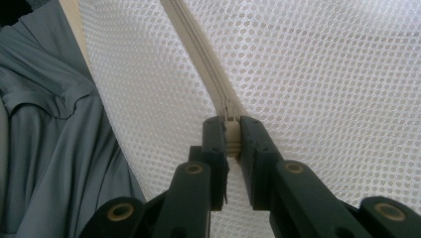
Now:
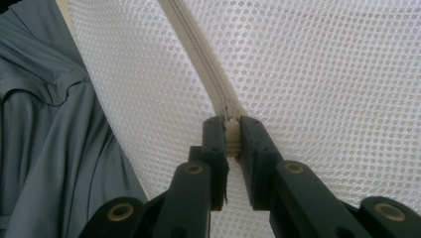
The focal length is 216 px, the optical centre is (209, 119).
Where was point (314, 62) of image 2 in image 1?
[330, 87]
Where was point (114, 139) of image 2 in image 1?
[121, 153]
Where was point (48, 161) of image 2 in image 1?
[54, 177]
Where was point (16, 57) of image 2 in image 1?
[25, 69]
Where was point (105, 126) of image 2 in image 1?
[112, 141]
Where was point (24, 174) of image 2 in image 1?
[30, 190]
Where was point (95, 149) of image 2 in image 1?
[102, 164]
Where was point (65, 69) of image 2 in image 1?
[73, 82]
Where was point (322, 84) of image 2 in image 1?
[338, 109]
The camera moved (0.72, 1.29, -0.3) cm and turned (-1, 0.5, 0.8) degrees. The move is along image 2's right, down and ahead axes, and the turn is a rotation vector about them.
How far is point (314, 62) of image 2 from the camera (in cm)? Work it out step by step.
In image 1: (330, 87)
Lens distortion: small
Without the rotation = (330, 87) rotated by (1, -0.5, -0.8) degrees = (327, 82)
Disparity in y = 82 - 62 = 20 px
Pixels from centre = 82 - 119 = -37 px
Depth = (focal length × move down - pixels from centre × move ahead) / disparity = (216 × 1.29 - (-37) × (-0.3)) / 20 = (278.64 - 11.1) / 20 = 267.54 / 20 = 13.4 cm
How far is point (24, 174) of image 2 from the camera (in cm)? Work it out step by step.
In image 1: (30, 190)
Lens distortion: small
Without the rotation = (30, 190) rotated by (1, -0.5, -0.8) degrees = (29, 189)
Disparity in y = 189 - 174 = 15 px
Pixels from centre = 189 - 119 = 70 px
Depth = (focal length × move down - pixels from centre × move ahead) / disparity = (216 × 1.29 - 70 × (-0.3)) / 15 = (278.64 - (-21)) / 15 = 299.64 / 15 = 20.0 cm
